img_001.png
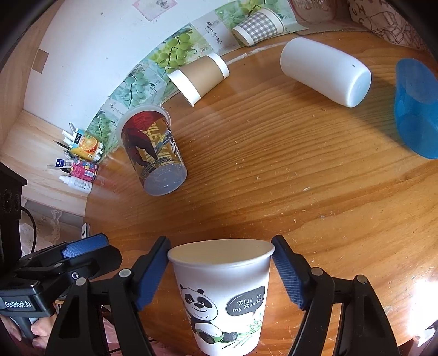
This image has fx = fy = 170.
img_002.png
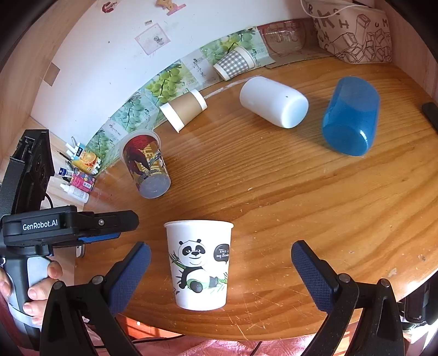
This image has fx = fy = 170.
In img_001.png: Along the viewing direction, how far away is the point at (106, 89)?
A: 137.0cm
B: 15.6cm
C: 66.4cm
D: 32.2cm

D

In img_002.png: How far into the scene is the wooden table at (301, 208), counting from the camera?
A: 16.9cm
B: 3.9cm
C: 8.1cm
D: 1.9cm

A

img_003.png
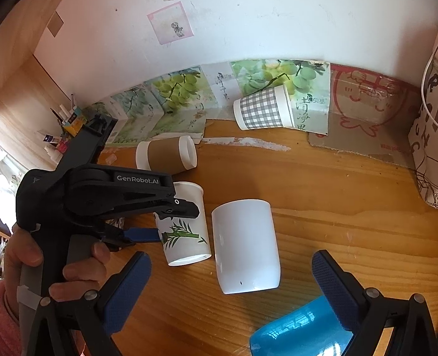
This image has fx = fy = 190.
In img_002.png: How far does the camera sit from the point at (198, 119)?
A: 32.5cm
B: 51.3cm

A

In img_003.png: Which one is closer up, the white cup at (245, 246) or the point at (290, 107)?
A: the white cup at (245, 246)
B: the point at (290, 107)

A

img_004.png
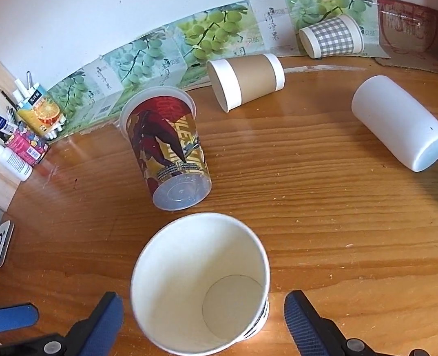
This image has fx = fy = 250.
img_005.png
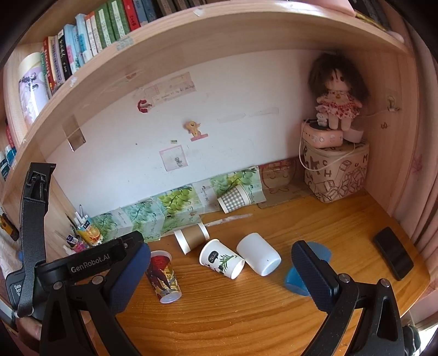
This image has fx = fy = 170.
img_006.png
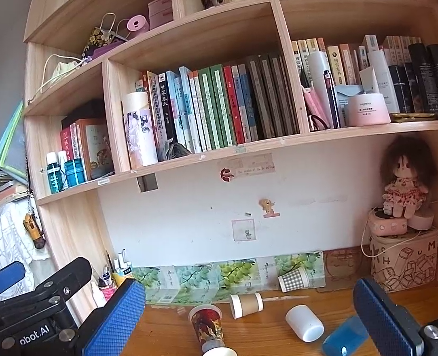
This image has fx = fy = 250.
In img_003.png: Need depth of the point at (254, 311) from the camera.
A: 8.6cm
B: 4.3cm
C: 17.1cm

C

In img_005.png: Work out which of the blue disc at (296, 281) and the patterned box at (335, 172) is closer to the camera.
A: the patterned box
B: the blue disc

B

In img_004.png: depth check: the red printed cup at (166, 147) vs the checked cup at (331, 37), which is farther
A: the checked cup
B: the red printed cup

A

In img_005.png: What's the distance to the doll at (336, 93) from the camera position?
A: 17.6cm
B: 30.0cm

B

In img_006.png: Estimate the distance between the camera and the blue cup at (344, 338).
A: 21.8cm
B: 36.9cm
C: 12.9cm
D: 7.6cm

B

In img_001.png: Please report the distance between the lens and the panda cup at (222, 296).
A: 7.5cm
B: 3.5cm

A

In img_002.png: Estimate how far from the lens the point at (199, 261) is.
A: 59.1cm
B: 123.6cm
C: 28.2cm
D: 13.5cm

D

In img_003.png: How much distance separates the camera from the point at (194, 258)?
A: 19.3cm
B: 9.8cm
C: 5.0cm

A

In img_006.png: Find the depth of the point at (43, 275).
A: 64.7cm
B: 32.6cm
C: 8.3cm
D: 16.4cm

A

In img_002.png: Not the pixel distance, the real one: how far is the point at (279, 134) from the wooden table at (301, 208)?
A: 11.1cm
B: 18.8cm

A

